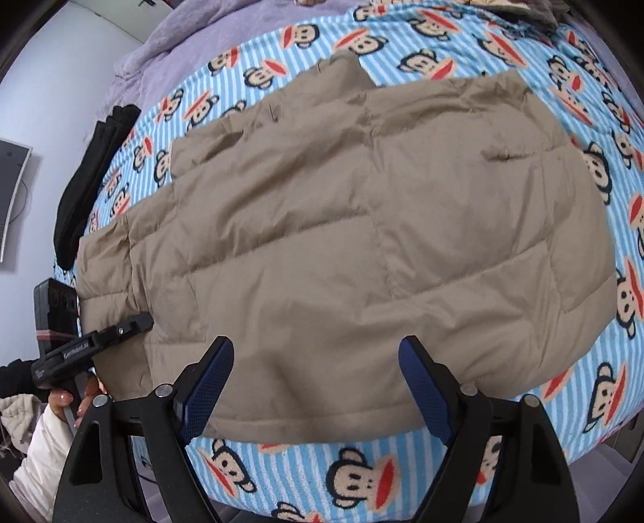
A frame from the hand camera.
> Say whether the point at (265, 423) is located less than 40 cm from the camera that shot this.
Yes
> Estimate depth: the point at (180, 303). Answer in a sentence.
Along the camera's viewing axis, the point at (180, 303) is 20.1 cm out.
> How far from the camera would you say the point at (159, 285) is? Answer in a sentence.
The depth of the point at (159, 285) is 21.4 cm.
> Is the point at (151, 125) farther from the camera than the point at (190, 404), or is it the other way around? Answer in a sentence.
Of the pair the point at (151, 125) and the point at (190, 404), the one farther out is the point at (151, 125).
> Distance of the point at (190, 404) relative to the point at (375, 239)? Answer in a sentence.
Going straight from the point at (375, 239) to the point at (190, 404) covers 13.6 cm.
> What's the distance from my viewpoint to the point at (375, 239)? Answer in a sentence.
Seen from the camera, the point at (375, 239) lies at a depth of 15.6 cm.
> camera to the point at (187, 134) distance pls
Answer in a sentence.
From the lens, the point at (187, 134) is about 27.5 cm away.
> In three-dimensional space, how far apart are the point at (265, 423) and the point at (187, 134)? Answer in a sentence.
The point at (265, 423) and the point at (187, 134) sit about 36.3 cm from each other.
